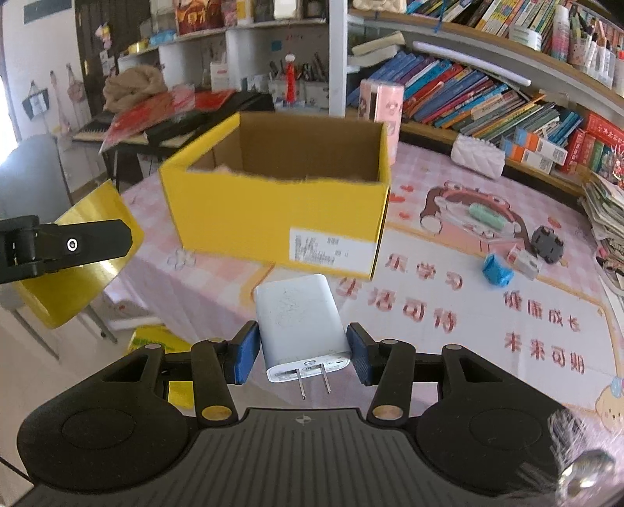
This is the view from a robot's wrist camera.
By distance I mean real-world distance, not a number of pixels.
* **point-to-point distance pixel 539,360–pixel 164,202:** 572 mm
* **estimated depth of pixel 539,360:** 220 mm
* **closer one (pixel 164,202, pixel 222,314):** pixel 222,314
* **closer to viewer pixel 423,344 vs pixel 239,305:** pixel 423,344
* **depth to pixel 200,210:** 300 mm
* **line length pixel 222,314 to pixel 200,210:** 115 mm
* **pixel 423,344 / pixel 239,305 distance:** 186 mm
* **camera-to-pixel 175,57 distance:** 937 mm
